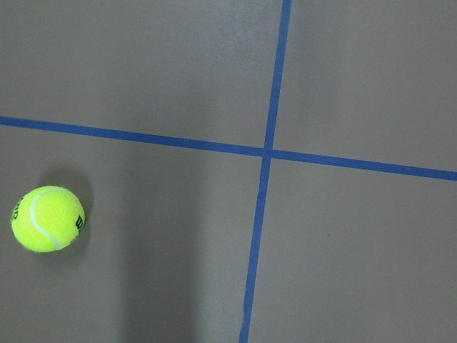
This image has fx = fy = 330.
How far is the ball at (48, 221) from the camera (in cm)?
33.5
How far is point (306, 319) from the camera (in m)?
0.380
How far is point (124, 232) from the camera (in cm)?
38.2
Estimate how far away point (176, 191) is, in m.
0.381
